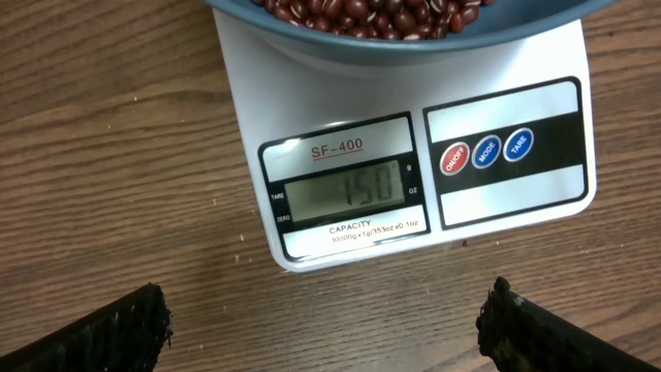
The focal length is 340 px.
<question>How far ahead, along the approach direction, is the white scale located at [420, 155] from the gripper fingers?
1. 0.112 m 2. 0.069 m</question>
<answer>2</answer>
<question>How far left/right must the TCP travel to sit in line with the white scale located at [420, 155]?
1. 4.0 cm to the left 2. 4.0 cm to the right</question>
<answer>2</answer>
